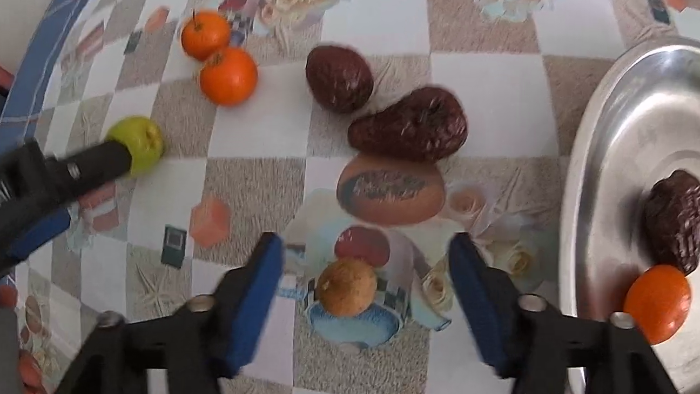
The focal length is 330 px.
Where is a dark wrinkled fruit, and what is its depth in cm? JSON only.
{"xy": [425, 127], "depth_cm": 13.8}
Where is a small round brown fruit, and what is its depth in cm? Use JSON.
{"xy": [347, 283], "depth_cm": 13.0}
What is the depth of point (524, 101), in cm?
16.1
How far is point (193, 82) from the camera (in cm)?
21.0
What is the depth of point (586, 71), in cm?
15.8
